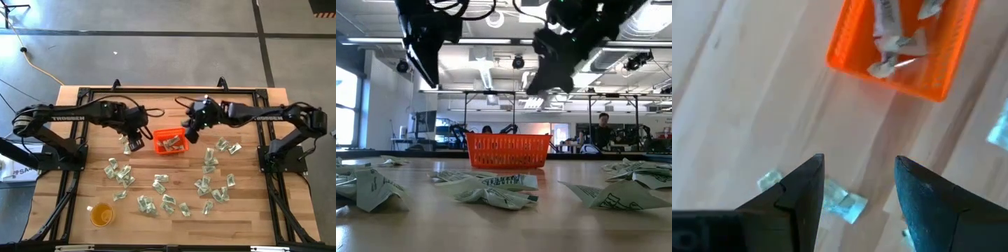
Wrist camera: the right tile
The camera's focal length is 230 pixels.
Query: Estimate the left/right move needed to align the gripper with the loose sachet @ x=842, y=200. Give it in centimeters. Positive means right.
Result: -1
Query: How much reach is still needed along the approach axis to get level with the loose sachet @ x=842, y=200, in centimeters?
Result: 12
